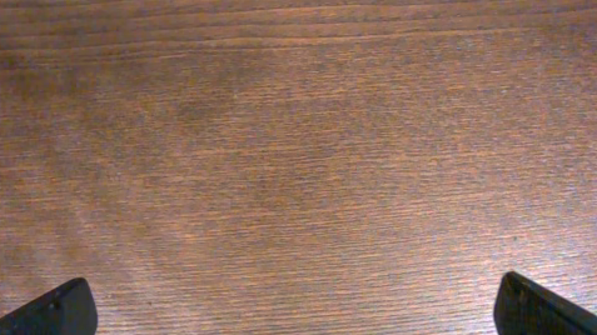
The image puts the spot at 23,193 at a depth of 19.1cm.
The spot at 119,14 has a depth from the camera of 18.3cm.
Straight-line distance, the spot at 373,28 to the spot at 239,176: 9.0cm.
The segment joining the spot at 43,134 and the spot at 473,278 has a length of 21.0cm.
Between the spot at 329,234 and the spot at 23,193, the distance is 14.6cm.
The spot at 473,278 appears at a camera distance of 18.5cm.
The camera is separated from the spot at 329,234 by 18.7cm.
